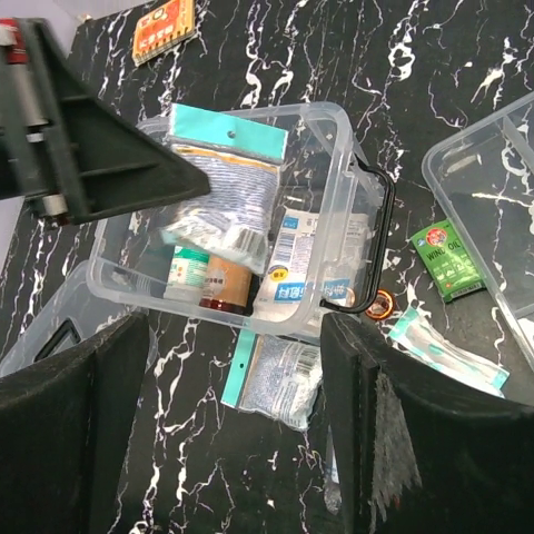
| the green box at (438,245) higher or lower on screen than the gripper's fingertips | higher |
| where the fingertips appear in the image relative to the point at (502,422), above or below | above |
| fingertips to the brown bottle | 0.251 meters |
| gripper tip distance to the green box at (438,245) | 0.243 meters |
